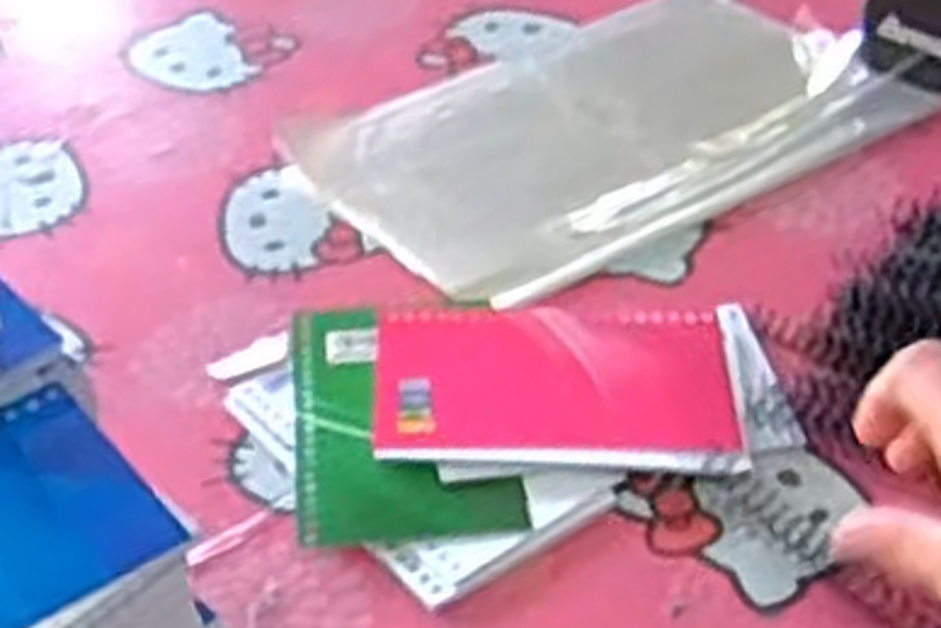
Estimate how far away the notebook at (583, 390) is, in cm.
59.1
